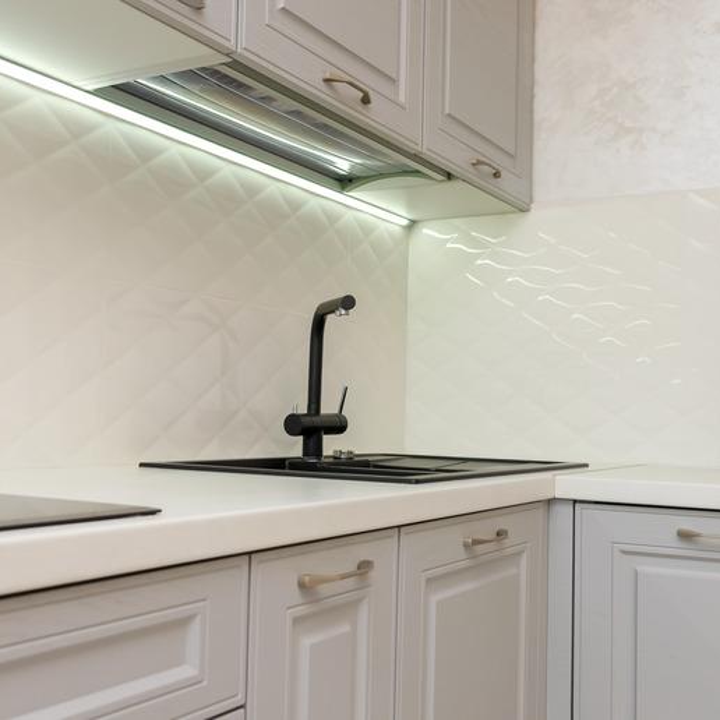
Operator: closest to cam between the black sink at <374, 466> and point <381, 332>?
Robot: Of the black sink at <374, 466> and point <381, 332>, nearest the camera position is the black sink at <374, 466>.
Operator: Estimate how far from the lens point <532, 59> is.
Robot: Point <532, 59> lies at roughly 282 cm from the camera.
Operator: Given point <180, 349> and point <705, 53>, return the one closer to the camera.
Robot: Weighing point <180, 349> against point <705, 53> for camera distance, the nearer is point <180, 349>.
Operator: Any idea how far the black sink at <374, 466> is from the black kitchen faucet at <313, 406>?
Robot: The real-world distance between the black sink at <374, 466> and the black kitchen faucet at <313, 406> is approximately 21 cm.
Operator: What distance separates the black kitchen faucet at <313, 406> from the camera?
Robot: The distance between the lens and the black kitchen faucet at <313, 406> is 241 cm.
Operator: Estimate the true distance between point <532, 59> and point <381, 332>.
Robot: Taking depth into account, point <532, 59> and point <381, 332> are 62 cm apart.
